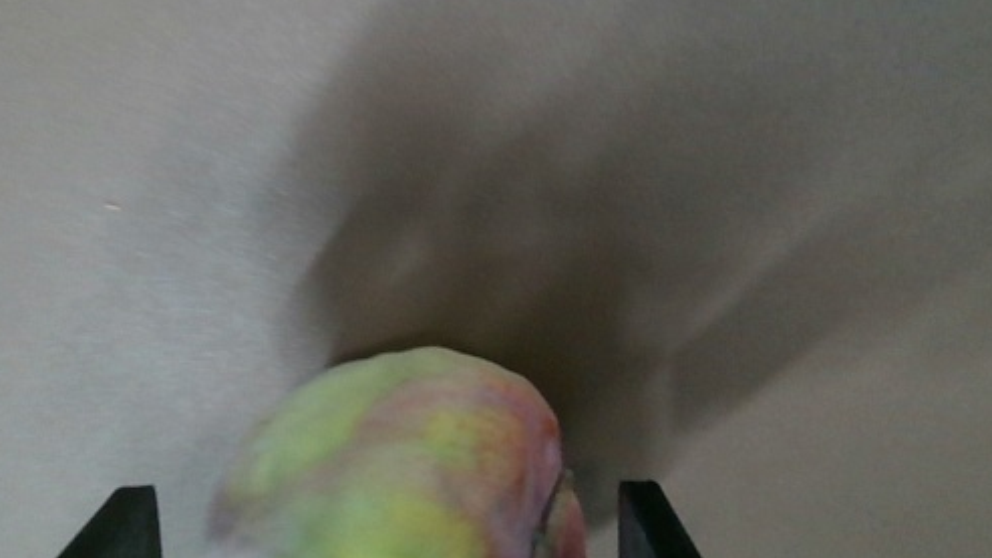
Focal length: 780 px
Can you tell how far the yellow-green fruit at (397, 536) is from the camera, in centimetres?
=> 11.8 centimetres
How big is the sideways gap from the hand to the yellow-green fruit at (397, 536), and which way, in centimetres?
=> Right 0.4 centimetres
